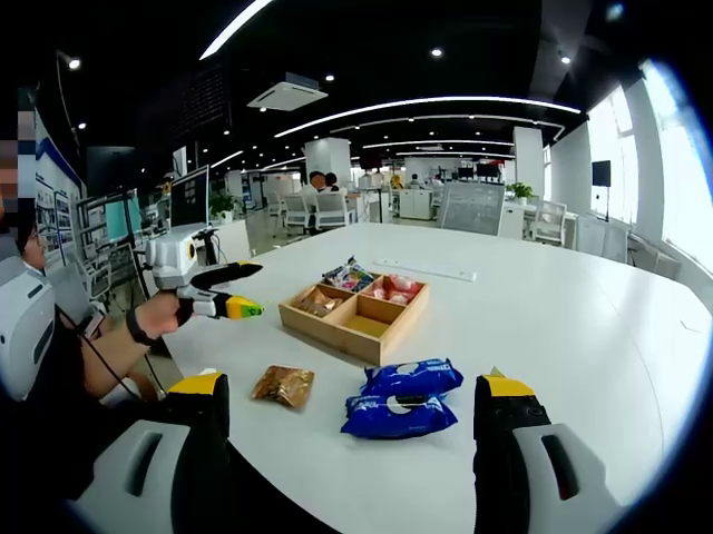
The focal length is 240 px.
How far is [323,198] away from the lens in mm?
3348

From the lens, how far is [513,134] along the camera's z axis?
4.15 m

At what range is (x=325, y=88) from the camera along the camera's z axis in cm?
278.4

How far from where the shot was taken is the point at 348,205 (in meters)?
3.49

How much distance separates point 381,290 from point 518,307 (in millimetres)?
301

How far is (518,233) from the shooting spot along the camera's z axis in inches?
96.50

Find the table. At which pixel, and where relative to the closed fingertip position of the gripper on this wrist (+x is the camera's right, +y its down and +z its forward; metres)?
(535,323), offset (0.343, 0.044, 0.216)

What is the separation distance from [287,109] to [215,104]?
11.135 feet

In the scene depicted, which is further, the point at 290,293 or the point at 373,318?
the point at 290,293

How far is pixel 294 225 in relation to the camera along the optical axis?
12.489ft

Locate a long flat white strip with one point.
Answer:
[429, 270]

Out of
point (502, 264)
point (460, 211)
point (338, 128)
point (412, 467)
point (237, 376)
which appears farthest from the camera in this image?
point (338, 128)

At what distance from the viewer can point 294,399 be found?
0.25 meters

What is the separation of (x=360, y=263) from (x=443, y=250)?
1.029 feet

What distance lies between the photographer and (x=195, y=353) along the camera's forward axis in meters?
0.33

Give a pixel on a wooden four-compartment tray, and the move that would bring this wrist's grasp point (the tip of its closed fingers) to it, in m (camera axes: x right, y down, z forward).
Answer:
(333, 329), offset (-0.038, 0.029, 0.207)

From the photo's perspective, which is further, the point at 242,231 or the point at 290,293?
the point at 242,231

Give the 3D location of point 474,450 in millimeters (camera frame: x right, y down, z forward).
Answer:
(126, 184, 164)

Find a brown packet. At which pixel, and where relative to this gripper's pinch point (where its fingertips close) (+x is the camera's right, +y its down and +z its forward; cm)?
(281, 385), offset (-9.9, 8.6, 13.1)

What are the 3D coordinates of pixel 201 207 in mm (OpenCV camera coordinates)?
(-583, -250, 751)

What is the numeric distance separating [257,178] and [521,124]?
6.60 meters
